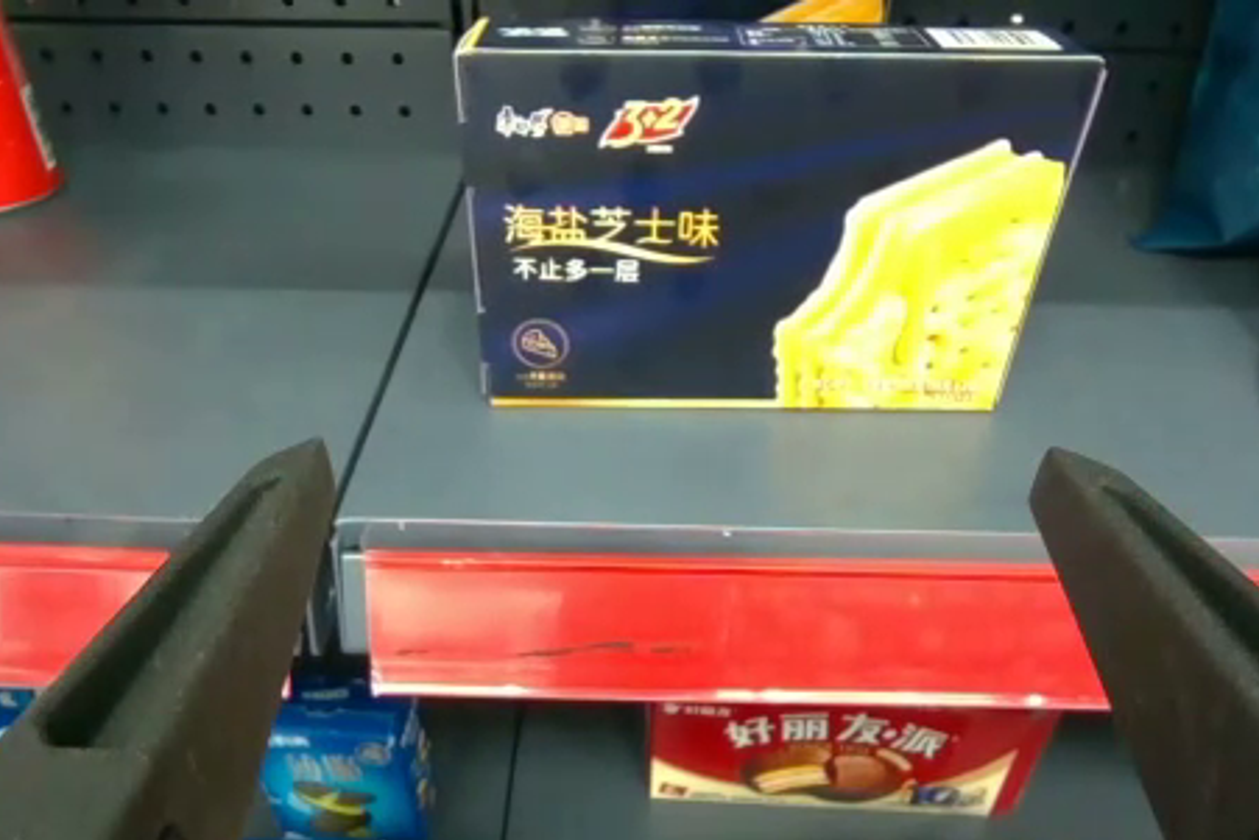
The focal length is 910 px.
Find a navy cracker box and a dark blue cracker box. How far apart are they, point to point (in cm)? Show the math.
Navy cracker box: at (769, 191), depth ≈ 25.0 cm
Dark blue cracker box: at (344, 768), depth ≈ 57.3 cm
Difference in the image plane ≈ 33.6 cm
Depth difference = 57.3 - 25.0 = 32.3 cm
Straight-line distance = √(difference in the image plane² + depth difference²) = √(33.6² + 32.3²) = 46.6 cm
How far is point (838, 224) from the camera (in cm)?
25.6
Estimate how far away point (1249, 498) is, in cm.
26.2
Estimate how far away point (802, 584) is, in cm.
24.7
